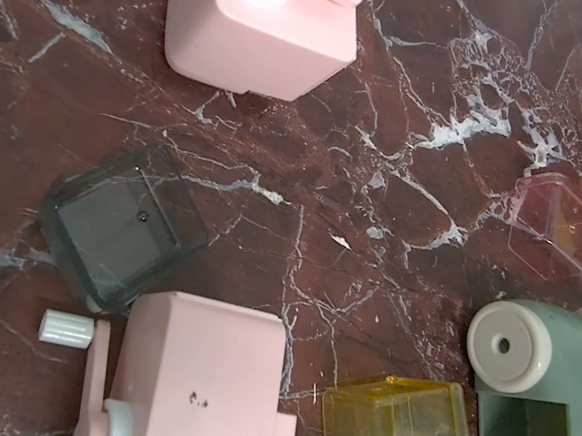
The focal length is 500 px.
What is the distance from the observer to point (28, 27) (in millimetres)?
212

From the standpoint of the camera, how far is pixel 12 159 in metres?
0.20

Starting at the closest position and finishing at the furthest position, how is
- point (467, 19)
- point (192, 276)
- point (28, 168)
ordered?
point (28, 168) < point (192, 276) < point (467, 19)

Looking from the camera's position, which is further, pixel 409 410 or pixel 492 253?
pixel 492 253

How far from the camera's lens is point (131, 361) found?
19.7cm

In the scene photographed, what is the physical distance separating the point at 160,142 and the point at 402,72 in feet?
0.63

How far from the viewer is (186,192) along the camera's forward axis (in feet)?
0.81

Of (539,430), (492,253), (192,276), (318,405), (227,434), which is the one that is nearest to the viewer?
(227,434)

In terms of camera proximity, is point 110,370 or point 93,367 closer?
point 93,367

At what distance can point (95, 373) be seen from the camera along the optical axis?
0.19 meters

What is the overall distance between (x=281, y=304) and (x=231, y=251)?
0.04 meters

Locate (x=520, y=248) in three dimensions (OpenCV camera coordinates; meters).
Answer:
(0.167, 0.020, 0.399)

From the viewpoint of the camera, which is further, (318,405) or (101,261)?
(318,405)

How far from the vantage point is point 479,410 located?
0.34 m

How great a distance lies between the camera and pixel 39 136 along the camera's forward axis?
20.9 centimetres

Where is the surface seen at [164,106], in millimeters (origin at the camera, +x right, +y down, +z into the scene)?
(-65, -53, 246)

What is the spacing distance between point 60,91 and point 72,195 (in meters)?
0.05

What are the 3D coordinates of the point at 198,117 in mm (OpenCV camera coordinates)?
(-50, -50, 256)

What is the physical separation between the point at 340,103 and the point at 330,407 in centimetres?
16.5

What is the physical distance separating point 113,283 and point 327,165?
0.14 m

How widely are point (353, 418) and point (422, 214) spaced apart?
0.14 metres

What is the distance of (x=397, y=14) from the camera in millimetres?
363

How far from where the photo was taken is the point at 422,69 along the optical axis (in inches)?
14.54
